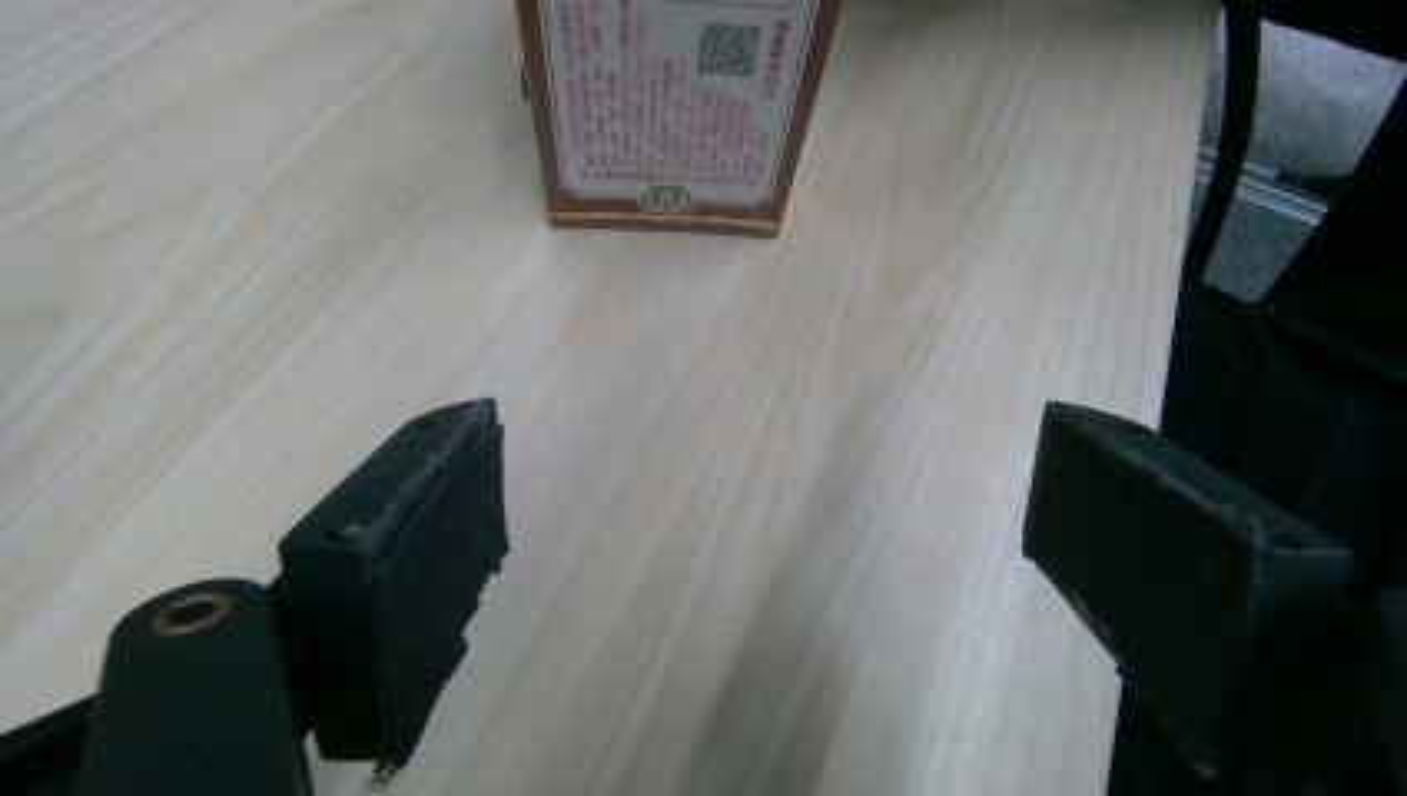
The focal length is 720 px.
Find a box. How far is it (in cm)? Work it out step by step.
Position in the image: (671, 81)
Opposite edges: (535, 117), (808, 117)
Size in pixels = 808 - 535 = 273 px
True size: about 5.9 cm
Distance from the camera = focal length * true size / size in pixels = 720 * 5.9 / 273 = 15.6 cm
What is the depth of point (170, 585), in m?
0.133
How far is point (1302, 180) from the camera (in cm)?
108.3
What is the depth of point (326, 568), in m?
0.062
